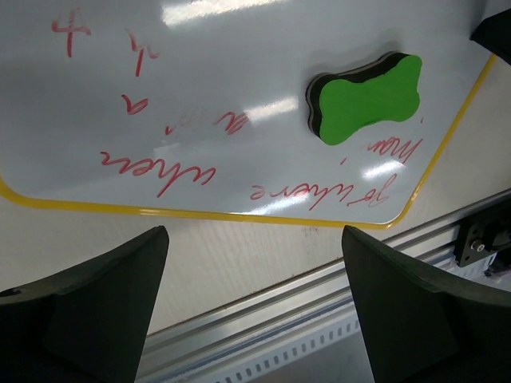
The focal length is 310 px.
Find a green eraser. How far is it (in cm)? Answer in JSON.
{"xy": [352, 100], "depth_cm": 18.1}
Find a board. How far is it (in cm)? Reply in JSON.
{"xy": [148, 107], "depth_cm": 16.2}
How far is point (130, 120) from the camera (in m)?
0.16
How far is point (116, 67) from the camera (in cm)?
14.8
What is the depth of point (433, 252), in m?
0.31
